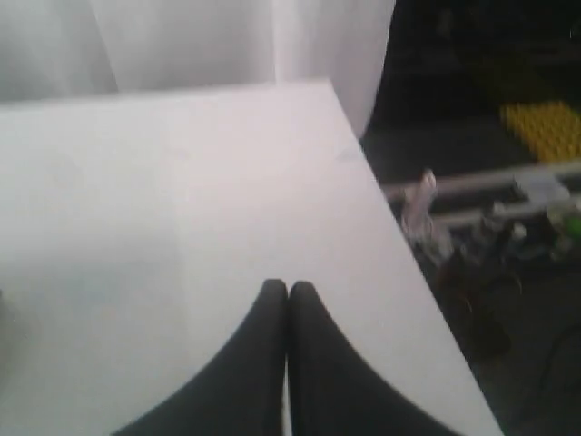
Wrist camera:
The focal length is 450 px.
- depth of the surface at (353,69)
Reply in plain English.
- The camera is separated from the surface at (353,69) by 0.79 meters.
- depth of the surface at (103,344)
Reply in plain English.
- The camera is separated from the surface at (103,344) by 0.40 meters.
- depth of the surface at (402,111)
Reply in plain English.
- The camera is separated from the surface at (402,111) by 1.81 meters.
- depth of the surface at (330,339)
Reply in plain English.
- The camera is separated from the surface at (330,339) by 0.09 meters.
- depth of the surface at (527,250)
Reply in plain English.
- The camera is separated from the surface at (527,250) by 1.36 meters.
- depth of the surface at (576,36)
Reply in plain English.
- The camera is separated from the surface at (576,36) by 2.20 meters.
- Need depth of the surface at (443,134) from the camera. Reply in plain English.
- Looking through the camera, the surface at (443,134) is about 1.72 meters away.
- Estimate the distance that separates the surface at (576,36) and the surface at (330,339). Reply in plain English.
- The 3D distance between the surface at (576,36) and the surface at (330,339) comes to 2.66 meters.
